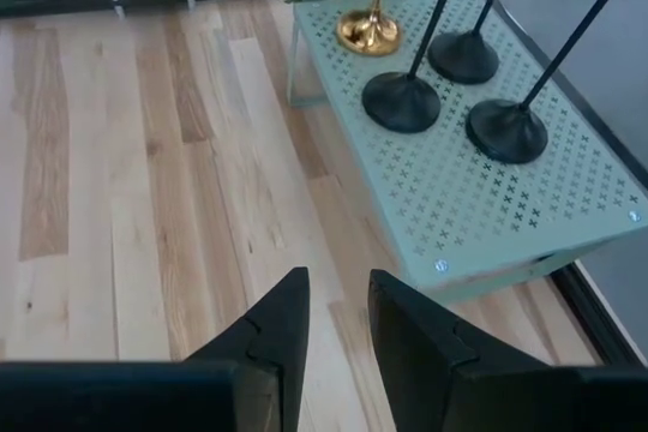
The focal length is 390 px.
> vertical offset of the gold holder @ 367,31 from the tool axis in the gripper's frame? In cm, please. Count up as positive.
9.1
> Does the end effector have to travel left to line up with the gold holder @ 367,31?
no
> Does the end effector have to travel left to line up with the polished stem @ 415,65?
no
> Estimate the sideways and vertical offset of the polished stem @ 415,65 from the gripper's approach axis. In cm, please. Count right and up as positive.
8.0, 6.0
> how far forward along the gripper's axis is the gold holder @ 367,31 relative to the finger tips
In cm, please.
31.3
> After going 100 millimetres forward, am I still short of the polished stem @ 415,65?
yes
